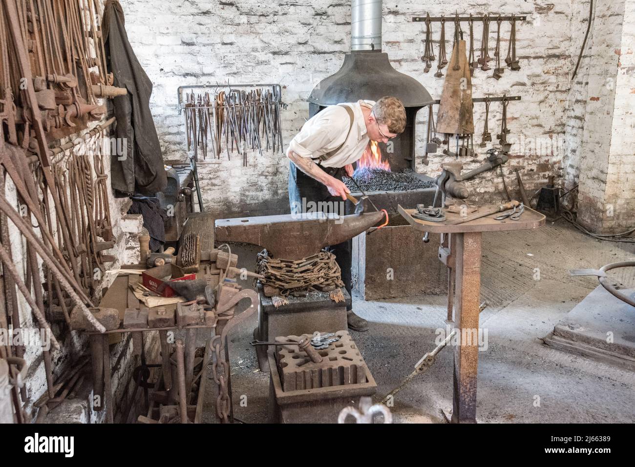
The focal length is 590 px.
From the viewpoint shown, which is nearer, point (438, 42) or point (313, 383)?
point (313, 383)

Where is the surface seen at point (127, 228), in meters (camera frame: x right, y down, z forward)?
(-1.20, -0.03, 3.70)

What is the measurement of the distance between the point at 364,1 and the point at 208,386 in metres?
3.83

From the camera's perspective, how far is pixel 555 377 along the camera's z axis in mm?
3594

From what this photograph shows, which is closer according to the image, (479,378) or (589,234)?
(479,378)

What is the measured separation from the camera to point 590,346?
3.82 meters

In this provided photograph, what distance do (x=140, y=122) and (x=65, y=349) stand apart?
64.1 inches

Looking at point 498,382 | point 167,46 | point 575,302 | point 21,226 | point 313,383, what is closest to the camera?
point 21,226

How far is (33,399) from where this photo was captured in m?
2.10

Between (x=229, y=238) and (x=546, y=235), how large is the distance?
4.18m

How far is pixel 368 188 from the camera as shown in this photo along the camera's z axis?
16.3ft

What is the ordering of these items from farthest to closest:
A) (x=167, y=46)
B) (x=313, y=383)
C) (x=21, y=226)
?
1. (x=167, y=46)
2. (x=313, y=383)
3. (x=21, y=226)

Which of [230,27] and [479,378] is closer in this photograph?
[479,378]

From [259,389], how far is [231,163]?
3.27 metres

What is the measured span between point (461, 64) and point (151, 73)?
3.25 meters

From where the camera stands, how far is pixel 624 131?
19.6ft

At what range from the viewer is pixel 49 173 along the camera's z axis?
219cm

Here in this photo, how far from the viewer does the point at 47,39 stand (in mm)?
2355

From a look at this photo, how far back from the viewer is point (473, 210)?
3.08 meters

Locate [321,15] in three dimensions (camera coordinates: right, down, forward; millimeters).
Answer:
(37, -2234, 6020)

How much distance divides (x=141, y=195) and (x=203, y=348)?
1.35m

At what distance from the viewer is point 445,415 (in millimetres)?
3236

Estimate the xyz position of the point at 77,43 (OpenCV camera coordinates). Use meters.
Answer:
(-1.09, -0.87, 2.68)
